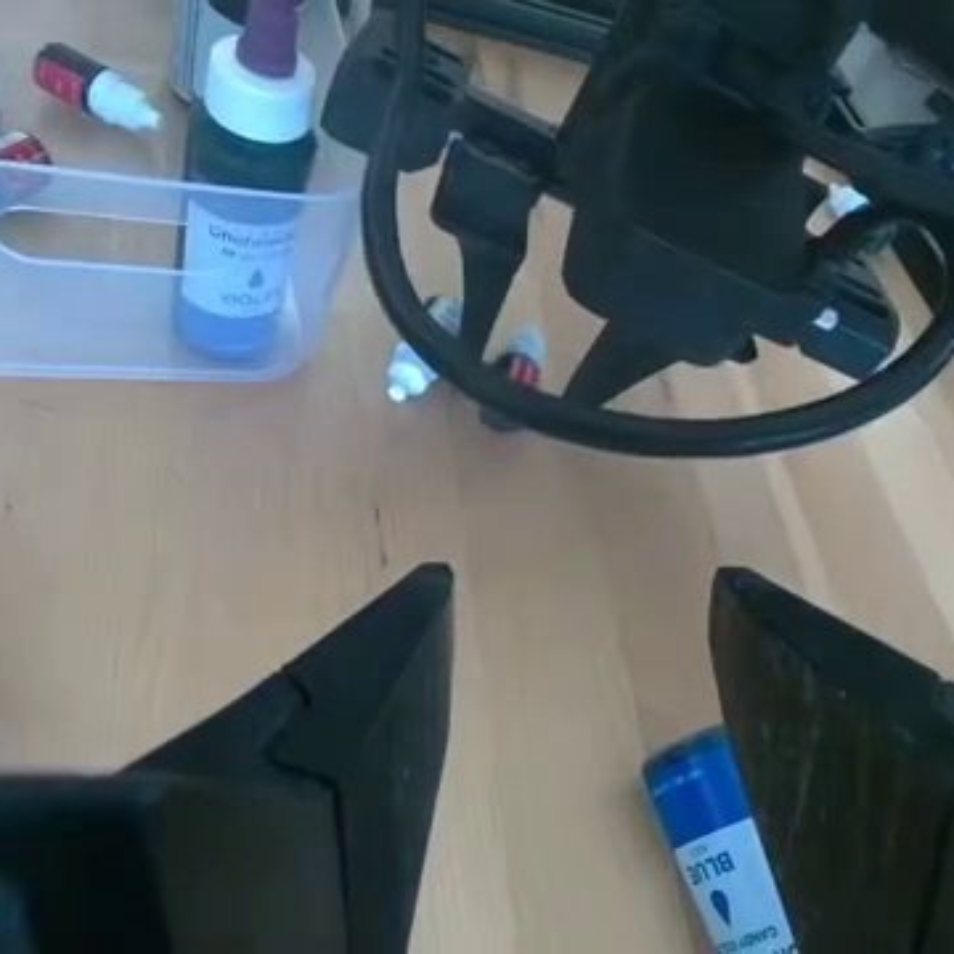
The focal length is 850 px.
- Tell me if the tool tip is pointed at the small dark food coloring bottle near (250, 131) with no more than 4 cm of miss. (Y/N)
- N
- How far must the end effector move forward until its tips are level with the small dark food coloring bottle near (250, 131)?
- The small dark food coloring bottle near (250, 131): 141 mm.
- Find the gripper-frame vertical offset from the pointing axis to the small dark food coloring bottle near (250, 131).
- The gripper's vertical error to the small dark food coloring bottle near (250, 131), expressed in its own frame, is 63 mm up.
